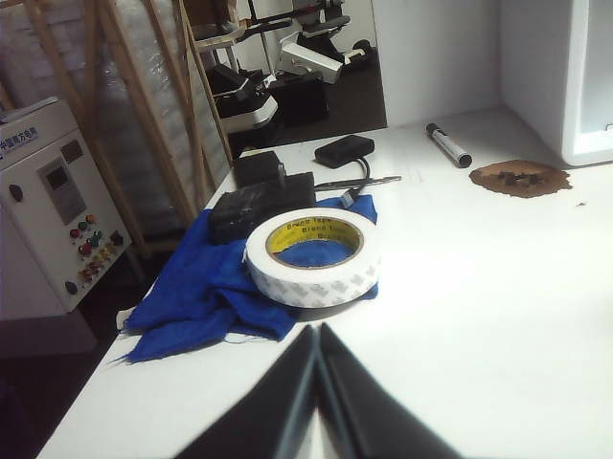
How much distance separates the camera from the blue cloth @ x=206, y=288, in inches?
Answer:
about 15.3 inches
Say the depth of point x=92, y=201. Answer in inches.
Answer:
about 76.4 inches
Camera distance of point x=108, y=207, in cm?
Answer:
about 206.6 centimeters
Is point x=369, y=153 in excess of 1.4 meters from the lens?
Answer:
no
